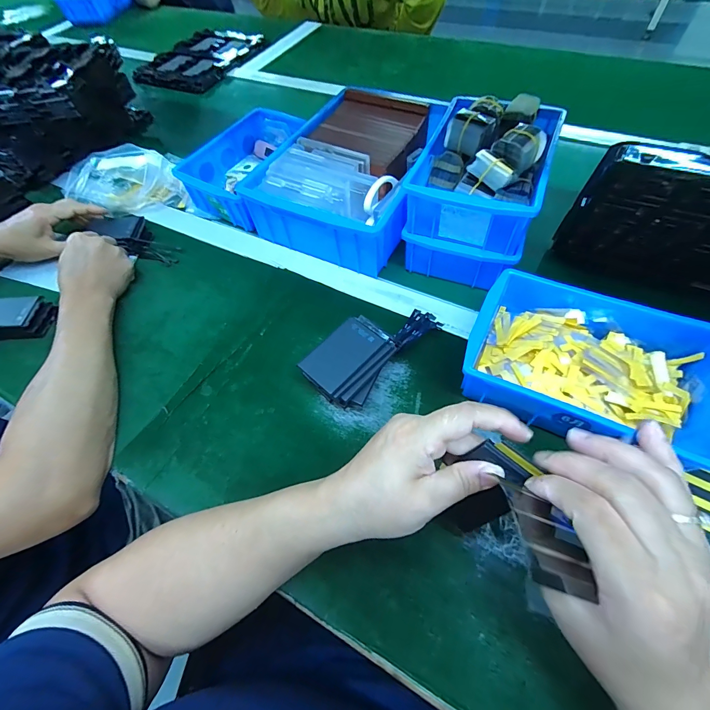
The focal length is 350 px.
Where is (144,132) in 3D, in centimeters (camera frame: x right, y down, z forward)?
(-45.1, -47.6, 74.6)

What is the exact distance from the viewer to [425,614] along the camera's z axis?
0.269 m

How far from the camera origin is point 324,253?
46.0 cm

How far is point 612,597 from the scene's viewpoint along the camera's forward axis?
0.510 ft

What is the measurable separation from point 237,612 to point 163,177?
0.588 m

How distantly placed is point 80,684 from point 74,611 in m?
0.051

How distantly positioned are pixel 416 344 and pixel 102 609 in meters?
0.342

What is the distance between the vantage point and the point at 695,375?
315mm

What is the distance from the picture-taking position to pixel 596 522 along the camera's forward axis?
0.528 ft

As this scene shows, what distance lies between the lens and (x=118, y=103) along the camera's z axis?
69.2 centimetres

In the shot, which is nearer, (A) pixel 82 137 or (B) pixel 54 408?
(B) pixel 54 408

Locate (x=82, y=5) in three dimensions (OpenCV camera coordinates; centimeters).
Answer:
(-86.4, -110.8, 111.0)

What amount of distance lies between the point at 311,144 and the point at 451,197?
9.32 inches

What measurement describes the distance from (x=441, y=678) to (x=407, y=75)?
0.972 metres

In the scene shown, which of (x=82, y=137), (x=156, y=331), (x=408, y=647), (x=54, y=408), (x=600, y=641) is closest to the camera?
(x=600, y=641)

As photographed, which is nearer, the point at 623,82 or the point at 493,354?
the point at 493,354

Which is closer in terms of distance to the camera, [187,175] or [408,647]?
[408,647]

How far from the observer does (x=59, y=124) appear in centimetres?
60.0

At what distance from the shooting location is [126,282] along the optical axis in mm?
452

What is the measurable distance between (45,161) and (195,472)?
0.653 m

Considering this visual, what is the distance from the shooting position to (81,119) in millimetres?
632

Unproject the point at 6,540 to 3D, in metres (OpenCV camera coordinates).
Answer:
(-0.270, 0.144, 0.271)

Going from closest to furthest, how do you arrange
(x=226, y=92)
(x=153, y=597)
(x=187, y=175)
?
1. (x=153, y=597)
2. (x=187, y=175)
3. (x=226, y=92)
